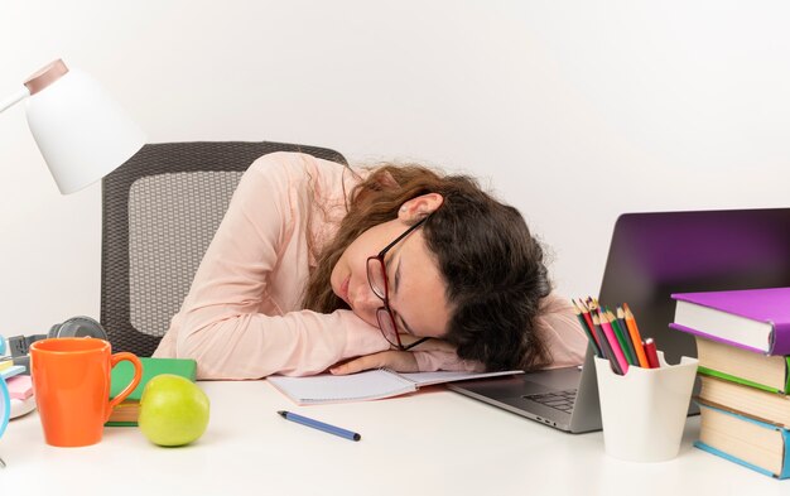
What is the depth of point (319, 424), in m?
1.144
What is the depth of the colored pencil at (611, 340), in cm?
104.3
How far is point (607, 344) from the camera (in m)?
1.050
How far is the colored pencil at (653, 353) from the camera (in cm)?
104.0
